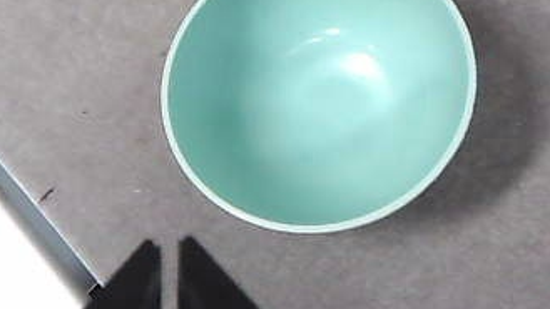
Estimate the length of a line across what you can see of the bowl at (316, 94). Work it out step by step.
Physical size ≈ 12.6 cm
Edges: (162, 86), (475, 86)
Size in pixels = 475 − 162 = 313 px
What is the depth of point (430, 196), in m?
0.311
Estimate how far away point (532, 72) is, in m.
0.315
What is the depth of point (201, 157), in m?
0.319
